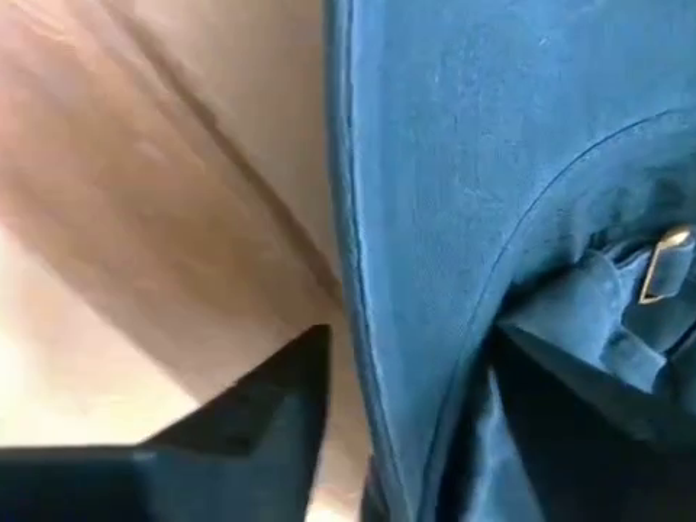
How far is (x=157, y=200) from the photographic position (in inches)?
3.80

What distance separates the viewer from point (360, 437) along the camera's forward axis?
140 millimetres

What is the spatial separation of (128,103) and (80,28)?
0.044 feet

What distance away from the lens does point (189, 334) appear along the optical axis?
0.362ft

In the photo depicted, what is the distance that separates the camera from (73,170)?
0.296 ft

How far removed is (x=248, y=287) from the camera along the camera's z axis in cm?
11.0

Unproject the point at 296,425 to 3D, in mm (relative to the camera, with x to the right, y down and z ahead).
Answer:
(-8, 26, 75)

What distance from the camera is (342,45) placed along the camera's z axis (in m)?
0.070

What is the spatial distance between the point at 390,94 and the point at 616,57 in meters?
0.052

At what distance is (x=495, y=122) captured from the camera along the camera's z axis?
0.089m

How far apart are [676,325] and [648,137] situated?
0.056 metres

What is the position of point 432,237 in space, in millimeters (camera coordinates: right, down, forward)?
(16, -5, 88)

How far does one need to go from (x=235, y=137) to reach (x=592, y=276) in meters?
0.087

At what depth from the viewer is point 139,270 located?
0.101 meters

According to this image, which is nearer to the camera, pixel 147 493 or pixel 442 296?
pixel 147 493

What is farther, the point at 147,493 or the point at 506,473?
the point at 506,473

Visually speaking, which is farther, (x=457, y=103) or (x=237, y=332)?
(x=237, y=332)
